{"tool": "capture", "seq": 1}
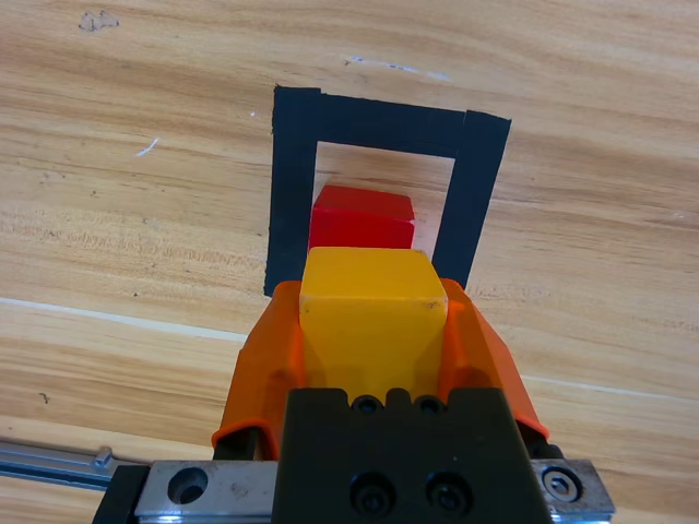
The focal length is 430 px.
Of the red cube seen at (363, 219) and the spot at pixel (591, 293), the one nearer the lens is the red cube seen at (363, 219).
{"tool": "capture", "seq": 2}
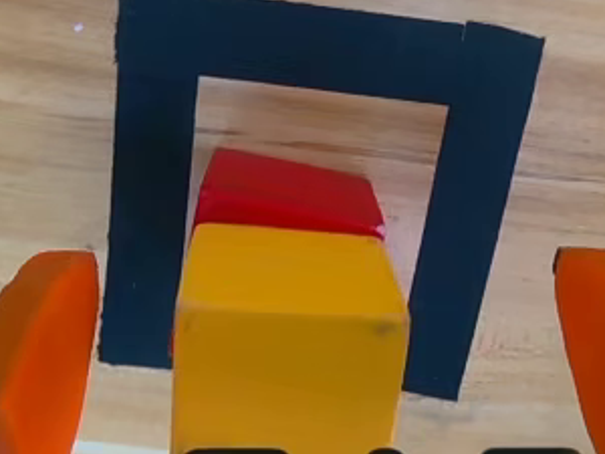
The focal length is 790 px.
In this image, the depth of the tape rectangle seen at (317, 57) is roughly nineteen centimetres.
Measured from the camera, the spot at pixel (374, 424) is fourteen centimetres away.
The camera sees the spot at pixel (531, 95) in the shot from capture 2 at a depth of twenty centimetres.
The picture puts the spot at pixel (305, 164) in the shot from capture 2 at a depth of twenty centimetres.
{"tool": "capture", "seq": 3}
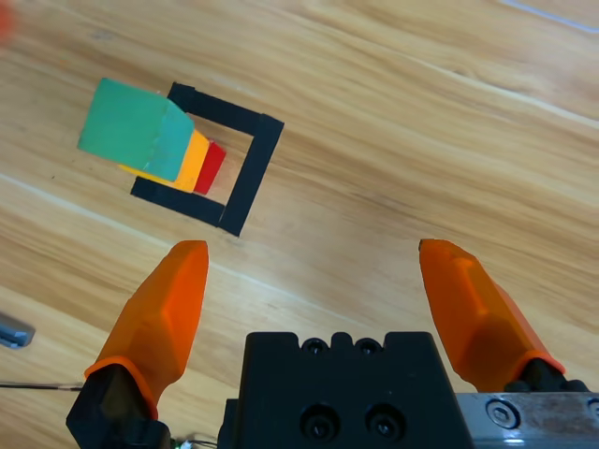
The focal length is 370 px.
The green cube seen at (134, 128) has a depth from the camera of nineteen centimetres.
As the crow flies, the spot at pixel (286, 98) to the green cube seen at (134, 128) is fifteen centimetres.
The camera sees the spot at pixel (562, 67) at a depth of twenty-nine centimetres.
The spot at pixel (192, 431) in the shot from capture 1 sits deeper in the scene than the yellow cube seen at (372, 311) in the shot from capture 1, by sixteen centimetres.
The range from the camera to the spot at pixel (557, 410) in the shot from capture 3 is eight centimetres.
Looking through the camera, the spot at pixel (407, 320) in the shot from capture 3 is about thirty centimetres away.
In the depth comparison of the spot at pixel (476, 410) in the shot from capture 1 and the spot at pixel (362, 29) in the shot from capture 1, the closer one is the spot at pixel (476, 410) in the shot from capture 1.
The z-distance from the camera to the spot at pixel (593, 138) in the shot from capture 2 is twenty centimetres.
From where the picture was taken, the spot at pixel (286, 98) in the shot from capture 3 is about thirty-one centimetres away.
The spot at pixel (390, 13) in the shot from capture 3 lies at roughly thirty centimetres from the camera.
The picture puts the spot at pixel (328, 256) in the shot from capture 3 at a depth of thirty centimetres.
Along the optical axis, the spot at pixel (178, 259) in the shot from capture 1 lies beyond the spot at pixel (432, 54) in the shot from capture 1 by five centimetres.
